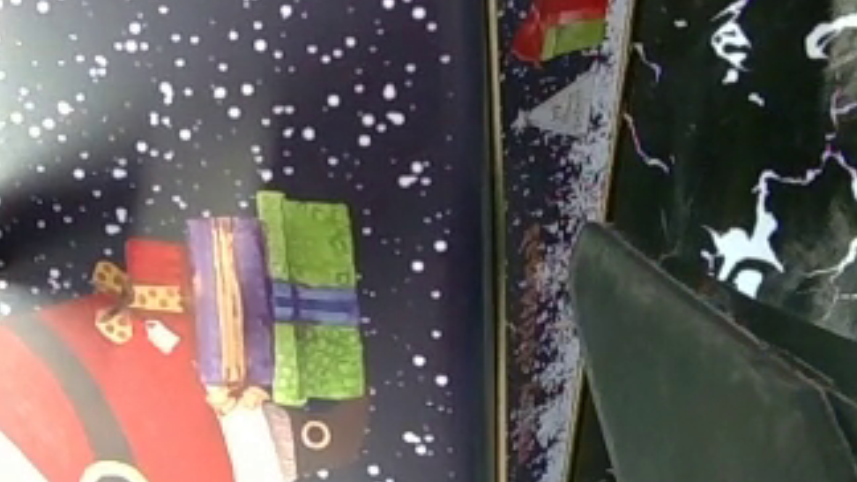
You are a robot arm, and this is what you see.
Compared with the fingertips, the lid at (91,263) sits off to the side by 2.6 cm left.
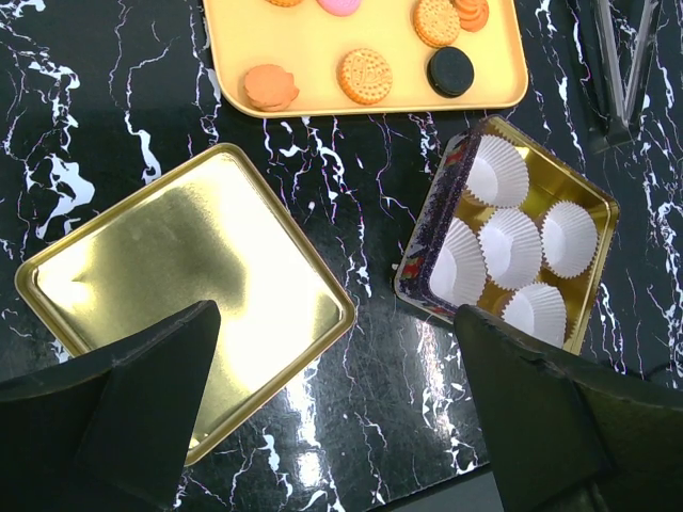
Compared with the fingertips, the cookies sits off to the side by 1.9 cm right.
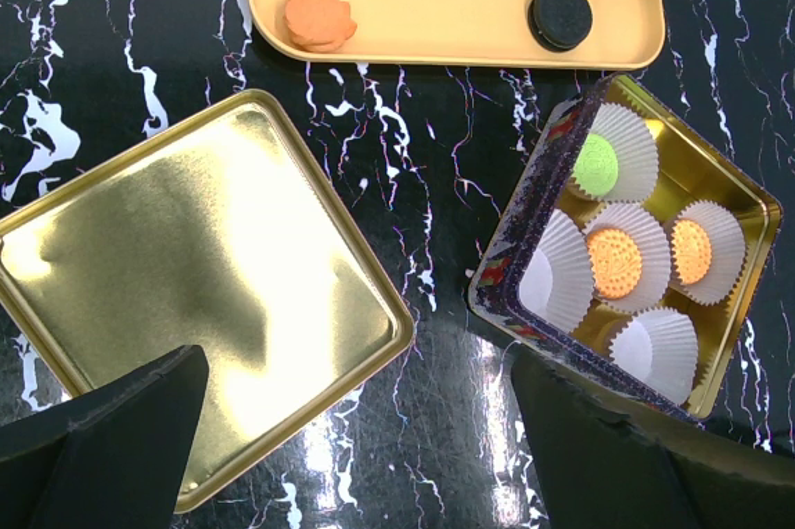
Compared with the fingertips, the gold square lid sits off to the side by 9.2 cm left.
